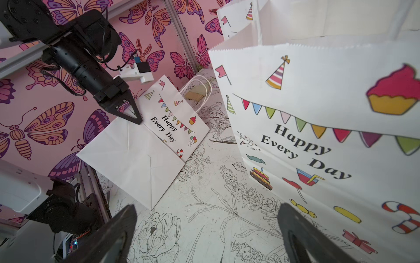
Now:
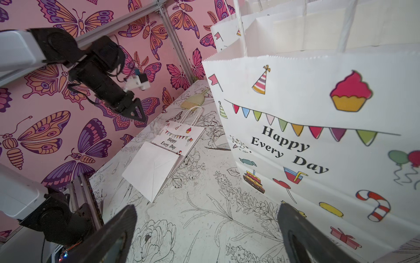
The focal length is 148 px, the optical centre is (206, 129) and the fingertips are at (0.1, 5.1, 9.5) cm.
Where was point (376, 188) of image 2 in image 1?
[410, 201]
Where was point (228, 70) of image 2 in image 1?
[239, 61]
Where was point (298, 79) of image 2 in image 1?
[325, 73]
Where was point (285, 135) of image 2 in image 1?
[302, 135]
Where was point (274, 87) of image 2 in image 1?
[293, 82]
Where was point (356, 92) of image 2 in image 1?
[403, 91]
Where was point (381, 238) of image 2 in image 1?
[404, 249]
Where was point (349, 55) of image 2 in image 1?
[401, 44]
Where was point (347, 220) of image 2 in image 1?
[365, 227]
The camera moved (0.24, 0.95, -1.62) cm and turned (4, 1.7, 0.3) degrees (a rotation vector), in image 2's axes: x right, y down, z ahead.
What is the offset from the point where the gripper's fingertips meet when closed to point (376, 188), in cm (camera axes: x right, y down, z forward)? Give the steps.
Same point in image 1: (410, 201)
Lens distortion: small
With the camera's turn undone = (410, 201) rotated by (-4, -1.7, -0.3) degrees = (405, 210)
Disparity in x = 405 - 376 = 29 px
Pixels from centre = 405 - 206 = 199 px
Depth = (focal length * move right - pixels from centre * move ahead) / disparity = (148 * 0.24 - 199 * (-1.62)) / 29 = (35.52 - (-322.38)) / 29 = 357.9 / 29 = 12.3 cm
Right of the camera ~ 14.2 cm
Down from the camera ~ 4.6 cm
Offset = (right, down, depth) - fingertips = (14.2, 4.6, 12.3) - (0.1, 5.1, 9.5) = (14.1, -0.5, 2.8) cm
If I closed now, would that point be between the fingertips? no
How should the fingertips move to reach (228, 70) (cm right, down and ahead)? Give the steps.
Same point in image 1: (239, 61)
Lens distortion: small
With the camera's turn undone = (239, 61) rotated by (-4, -1.7, -0.3) degrees = (233, 73)
Disparity in x = 233 - 228 = 5 px, too small to triangulate
Estimated depth ~ 16.5 cm
Right of the camera ~ 2.5 cm
Down from the camera ~ -6.1 cm
Offset = (right, down, depth) - fingertips = (2.5, -6.1, 16.5) - (0.1, 5.1, 9.5) = (2.4, -11.2, 7.0) cm
If I closed now, would that point be between the fingertips? no
